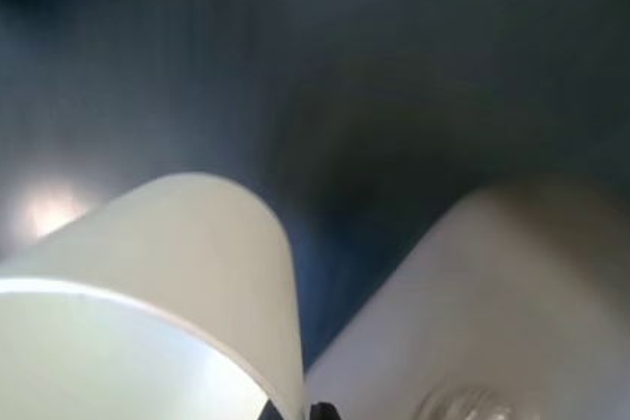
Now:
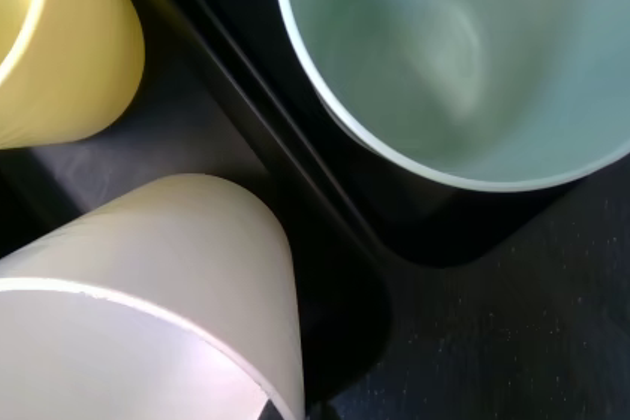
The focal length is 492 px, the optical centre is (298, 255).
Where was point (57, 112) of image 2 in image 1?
out of view
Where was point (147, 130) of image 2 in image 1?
out of view
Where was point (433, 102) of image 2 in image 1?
out of view
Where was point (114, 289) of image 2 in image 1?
on the gripper
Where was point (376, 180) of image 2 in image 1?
out of view
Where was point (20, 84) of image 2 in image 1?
out of view
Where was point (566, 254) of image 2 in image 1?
out of view
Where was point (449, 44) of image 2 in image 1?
out of view
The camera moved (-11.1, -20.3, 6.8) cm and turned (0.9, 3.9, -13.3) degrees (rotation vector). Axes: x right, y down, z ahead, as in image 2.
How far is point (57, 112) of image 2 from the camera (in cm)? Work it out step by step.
Same point in image 1: out of view, so can't triangulate
Estimated depth: about 10.5 cm
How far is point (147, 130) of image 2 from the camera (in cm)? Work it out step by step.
Same point in image 1: out of view, so can't triangulate
Estimated depth: about 16.1 cm
